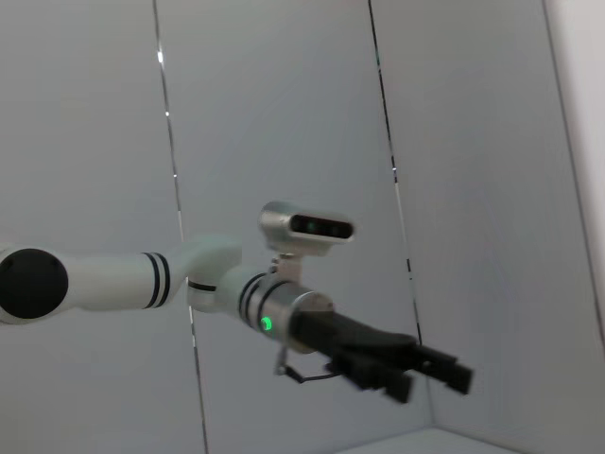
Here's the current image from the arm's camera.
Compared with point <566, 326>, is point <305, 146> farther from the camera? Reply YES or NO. YES
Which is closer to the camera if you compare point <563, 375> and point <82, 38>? Point <563, 375> is nearer.
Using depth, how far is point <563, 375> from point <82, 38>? 876mm
